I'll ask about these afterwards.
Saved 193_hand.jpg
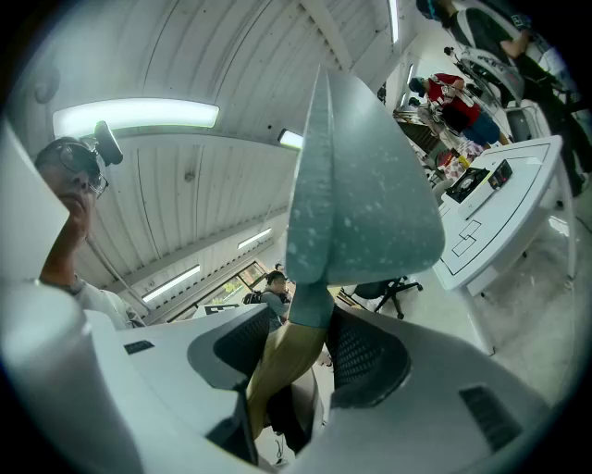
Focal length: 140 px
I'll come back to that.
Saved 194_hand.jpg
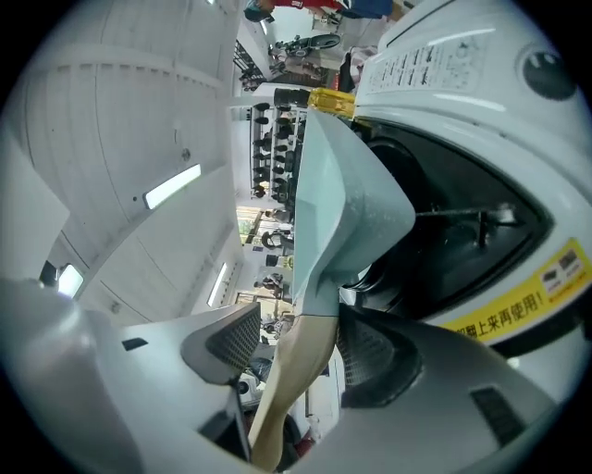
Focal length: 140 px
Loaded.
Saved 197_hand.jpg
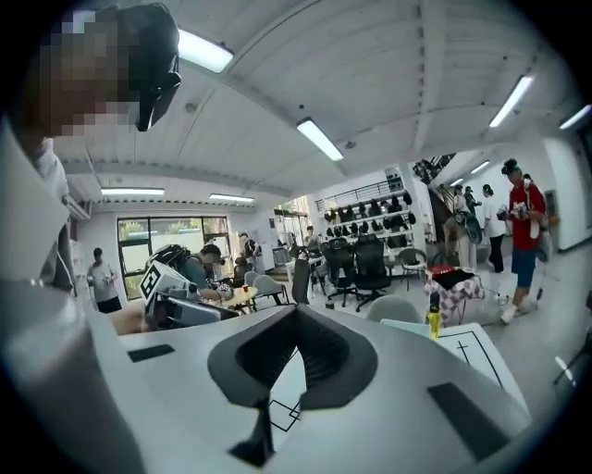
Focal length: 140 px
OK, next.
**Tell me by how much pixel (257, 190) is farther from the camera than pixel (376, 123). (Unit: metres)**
~1.77 metres

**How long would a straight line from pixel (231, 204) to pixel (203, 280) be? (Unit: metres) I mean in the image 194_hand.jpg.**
~2.36 metres

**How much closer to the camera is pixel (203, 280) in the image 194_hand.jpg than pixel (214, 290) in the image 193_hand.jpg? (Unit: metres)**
0.91 metres

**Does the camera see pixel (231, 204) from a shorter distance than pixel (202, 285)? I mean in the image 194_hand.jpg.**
no

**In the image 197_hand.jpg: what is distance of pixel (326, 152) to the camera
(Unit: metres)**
~2.03 metres

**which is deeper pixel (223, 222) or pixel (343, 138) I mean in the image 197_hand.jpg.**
pixel (223, 222)

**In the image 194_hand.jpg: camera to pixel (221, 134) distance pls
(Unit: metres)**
~2.76 metres

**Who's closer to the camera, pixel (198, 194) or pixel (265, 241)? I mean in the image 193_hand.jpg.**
pixel (198, 194)

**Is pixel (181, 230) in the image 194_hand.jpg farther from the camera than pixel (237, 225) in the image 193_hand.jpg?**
no

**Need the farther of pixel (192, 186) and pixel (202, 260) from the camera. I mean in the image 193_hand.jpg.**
pixel (202, 260)

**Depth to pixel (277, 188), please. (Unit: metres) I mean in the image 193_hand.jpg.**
~3.35 metres

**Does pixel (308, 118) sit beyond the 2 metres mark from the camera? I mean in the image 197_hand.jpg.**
no

